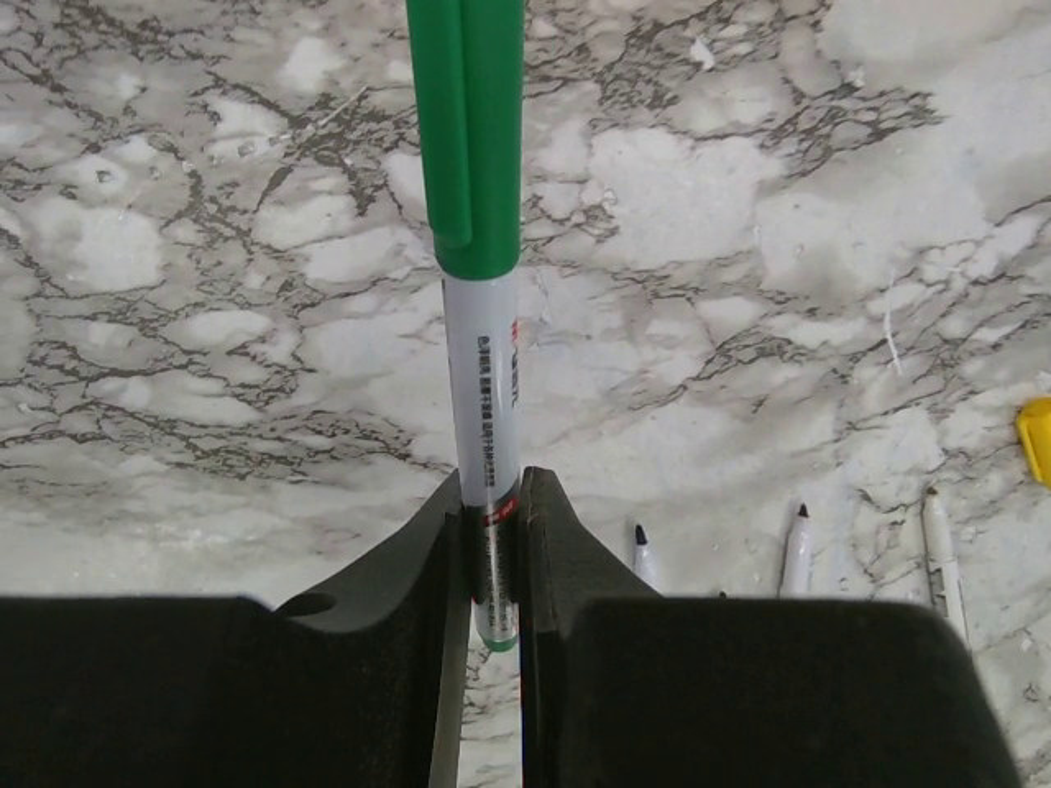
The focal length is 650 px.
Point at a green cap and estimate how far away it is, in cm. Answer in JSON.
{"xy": [465, 41], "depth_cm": 5.9}
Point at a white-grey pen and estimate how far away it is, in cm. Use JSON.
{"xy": [800, 540], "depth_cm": 23.7}
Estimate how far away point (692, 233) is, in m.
0.202
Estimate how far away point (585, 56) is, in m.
0.182
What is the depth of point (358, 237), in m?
0.177
